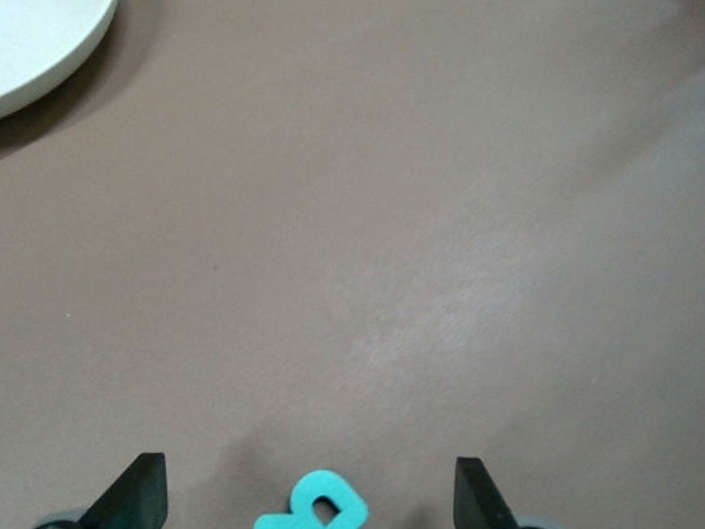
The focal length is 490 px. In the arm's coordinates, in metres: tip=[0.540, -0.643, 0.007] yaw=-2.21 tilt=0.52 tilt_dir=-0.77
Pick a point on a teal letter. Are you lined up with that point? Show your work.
Teal letter: at (313, 525)
Going straight down, the gripper lands at: (311, 482)
Error right in the picture ≈ 0.002 m
Error up in the picture ≈ -0.014 m
Picture right, in the arm's axes = (cos(yaw), sin(yaw)) = (cos(-2.21), sin(-2.21)) = (-0.597, -0.803)
Picture up, in the arm's axes = (-sin(yaw), cos(yaw)) = (0.803, -0.597)
Move = error right * picture right + error up * picture up = 0.002 * (-0.597, -0.803) + (-0.014) * (0.803, -0.597) = (-0.012, 0.007) m
Target = tip + move = (0.540, -0.643) + (-0.012, 0.007) = (0.528, -0.636) m
Length of the move = sqrt((-0.012)^2 + 0.007^2) = 0.014 m
Lined up (within 0.02 m)? 0.014 < 0.02, so yes
